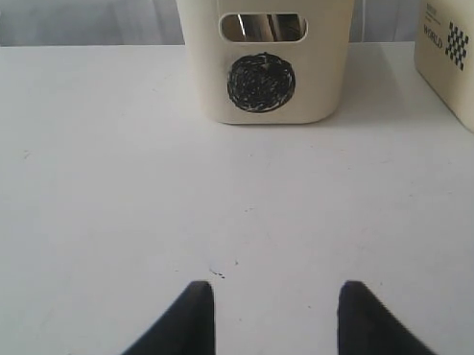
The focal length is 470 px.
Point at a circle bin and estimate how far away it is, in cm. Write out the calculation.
Location: (250, 82)
Edges: (187, 51), (346, 51)
Span in pixels = 346 - 187 = 159 px
Real span: about 15.6 cm
Distance from the camera = focal length * real span / span in pixels = 470 * 15.6 / 159 = 46.1 cm
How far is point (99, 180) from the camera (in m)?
0.43
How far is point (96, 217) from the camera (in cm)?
38.6
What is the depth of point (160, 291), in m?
0.32
